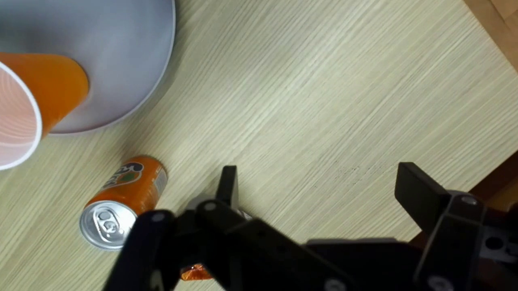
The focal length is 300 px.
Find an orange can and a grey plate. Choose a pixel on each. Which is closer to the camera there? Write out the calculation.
Orange can: pixel (129, 194), depth ≈ 27.8 cm
Grey plate: pixel (129, 65), depth ≈ 32.0 cm
Comparison: 27.8 < 32.0
Answer: orange can
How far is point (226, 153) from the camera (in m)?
0.364
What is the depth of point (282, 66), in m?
0.336
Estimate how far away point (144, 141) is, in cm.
35.3
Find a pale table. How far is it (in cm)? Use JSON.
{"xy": [323, 105], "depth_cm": 35.5}
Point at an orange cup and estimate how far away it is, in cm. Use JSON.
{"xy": [53, 89], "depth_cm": 24.3}
